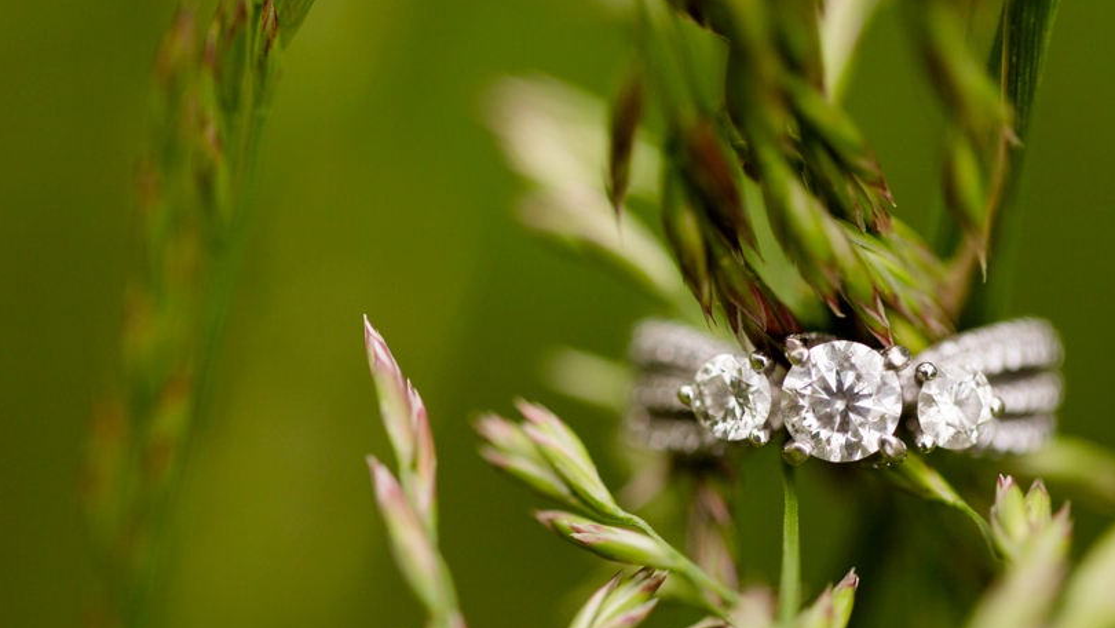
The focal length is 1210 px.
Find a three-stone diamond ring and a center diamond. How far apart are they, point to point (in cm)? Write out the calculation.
Three-stone diamond ring: at (847, 393), depth ≈ 5.6 cm
Center diamond: at (841, 401), depth ≈ 5.6 cm
Difference in the image plane ≈ 0.0 cm
Depth difference = 5.6 − 5.6 = 0.0 cm
Distance = √(difference in the image plane² + depth difference²) = √(0.0² + 0.0²) = 0.0 cm
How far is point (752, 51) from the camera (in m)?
0.044
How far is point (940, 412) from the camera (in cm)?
5.8
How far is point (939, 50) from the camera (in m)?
0.043
